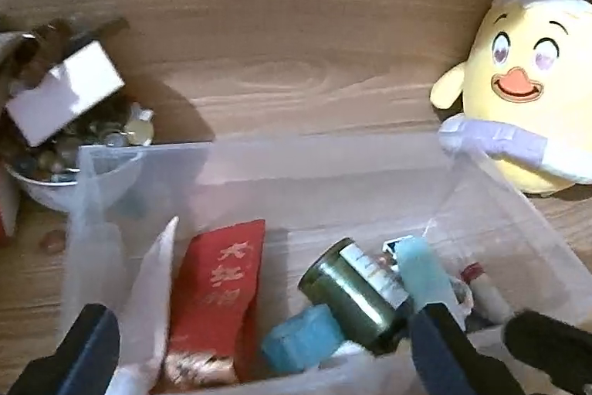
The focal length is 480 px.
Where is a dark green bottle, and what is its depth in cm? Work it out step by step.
Location: (354, 298)
Endpoints: (336, 321), (391, 269)
Apparent size = sqrt((391 - 336)^2 + (321 - 269)^2) = 76 px
Physical size: about 3.9 cm
Distance = focal length * physical size / apparent size = 480 * 3.9 / 76 = 24.6 cm
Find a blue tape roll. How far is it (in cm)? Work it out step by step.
Location: (300, 345)
Endpoints: (267, 364), (336, 322)
Apparent size = sqrt((336 - 267)^2 + (364 - 322)^2) = 81 px
Physical size: about 4.0 cm
Distance = focal length * physical size / apparent size = 480 * 4.0 / 81 = 23.7 cm
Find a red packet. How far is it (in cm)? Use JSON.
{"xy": [217, 298], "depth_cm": 24.4}
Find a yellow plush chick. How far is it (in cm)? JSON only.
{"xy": [536, 90], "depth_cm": 32.7}
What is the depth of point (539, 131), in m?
0.327
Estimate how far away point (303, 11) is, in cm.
36.8
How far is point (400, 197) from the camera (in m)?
0.339
